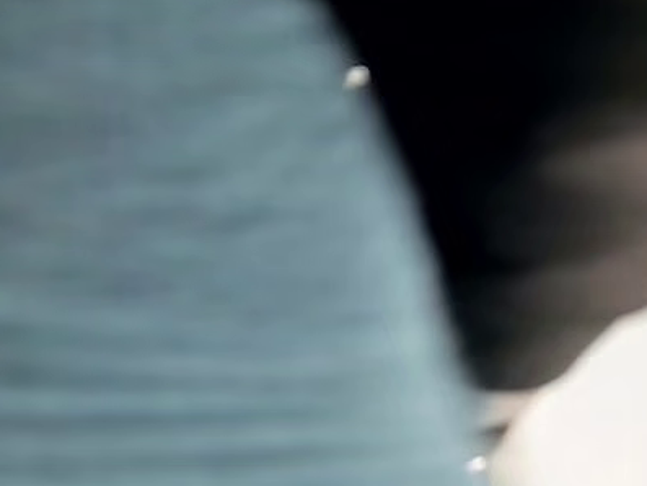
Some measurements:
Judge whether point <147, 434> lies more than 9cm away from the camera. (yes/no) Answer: no
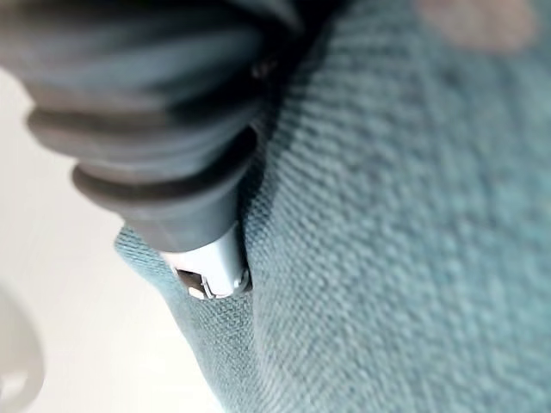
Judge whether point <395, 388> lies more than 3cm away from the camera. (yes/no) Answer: yes
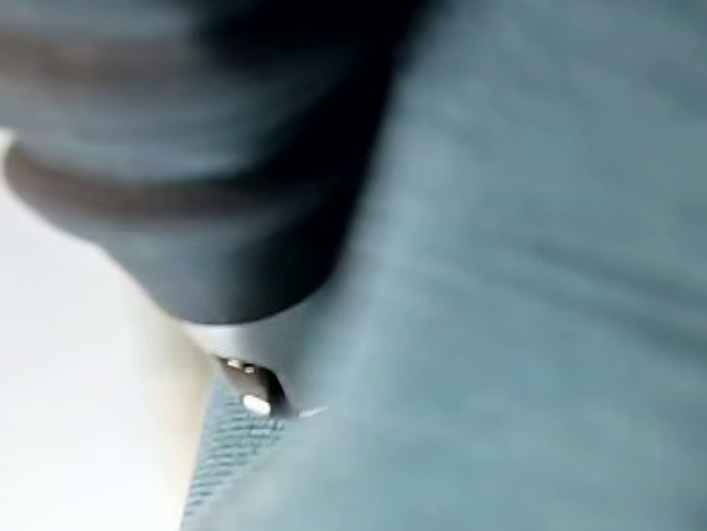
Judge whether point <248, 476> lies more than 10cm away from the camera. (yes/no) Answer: no
